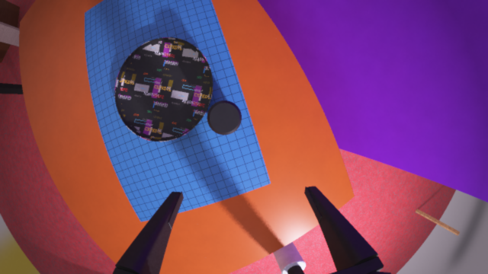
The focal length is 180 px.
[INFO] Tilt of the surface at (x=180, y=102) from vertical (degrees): 90
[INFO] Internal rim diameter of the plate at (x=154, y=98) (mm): 231
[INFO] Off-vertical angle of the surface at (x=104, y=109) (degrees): 90
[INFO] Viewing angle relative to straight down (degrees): 11
